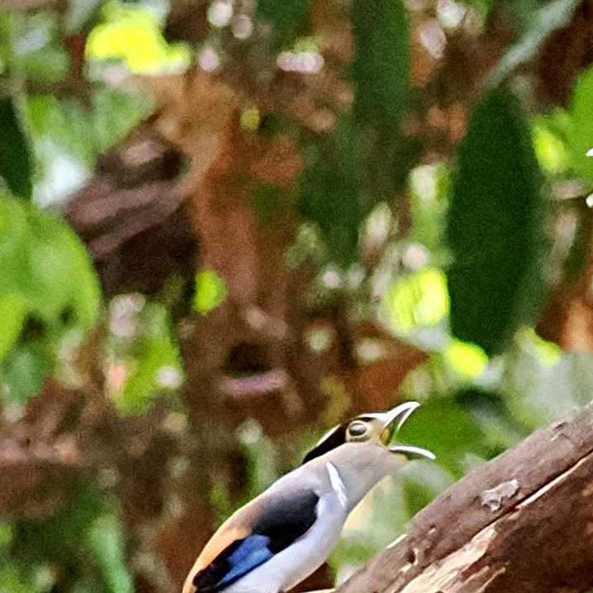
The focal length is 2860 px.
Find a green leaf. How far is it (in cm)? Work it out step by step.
Location: (493, 224)
Opposite edges: (487, 350), (500, 88)
Size in the image = sqrt((500 - 487)^2 + (350 - 88)^2) = 262 px
Actual size ≈ 13.1 cm
Distance from the camera = focal length * actual size / size in the image = 2860 * 13.1 / 262 = 143.0 cm
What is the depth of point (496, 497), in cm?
98.6
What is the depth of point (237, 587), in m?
0.976
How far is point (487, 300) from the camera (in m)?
1.413
